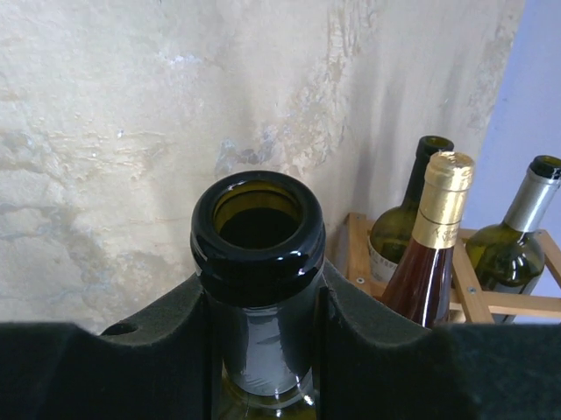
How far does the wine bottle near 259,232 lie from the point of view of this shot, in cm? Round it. 12 centimetres
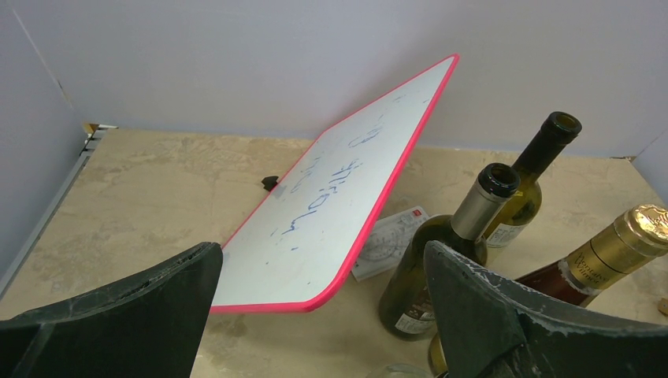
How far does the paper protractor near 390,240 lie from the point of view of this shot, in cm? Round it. 54 centimetres
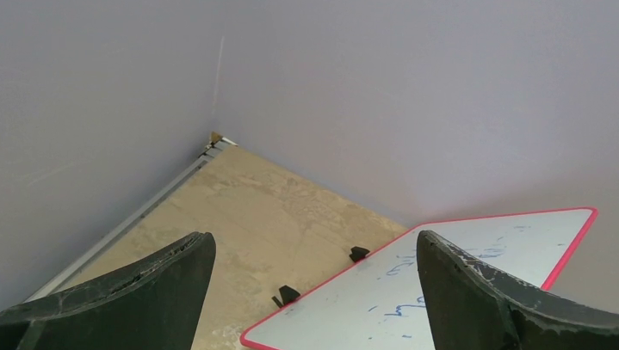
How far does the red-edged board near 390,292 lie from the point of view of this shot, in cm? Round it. 43 centimetres
